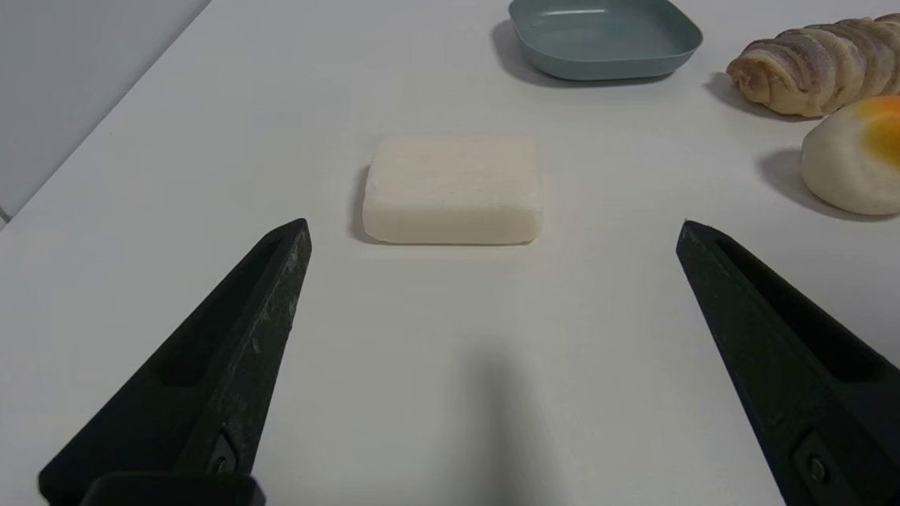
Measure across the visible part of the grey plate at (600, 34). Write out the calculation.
Real size ≈ 13.4 cm
Edges: (519, 37), (698, 29)
Size in the image = √((698 - 519)² + (37 - 29)²) = 179 px
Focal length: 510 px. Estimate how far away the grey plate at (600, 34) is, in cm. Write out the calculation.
Distance = focal length × real size / size in the image = 510 × 13.4 / 179 = 38.2 cm
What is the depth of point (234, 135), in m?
0.321
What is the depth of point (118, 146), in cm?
31.5
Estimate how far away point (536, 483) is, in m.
0.168
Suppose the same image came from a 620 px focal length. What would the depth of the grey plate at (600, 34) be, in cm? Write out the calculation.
Distance = focal length × real size / size in the image = 620 × 13.4 / 179 = 46.4 cm
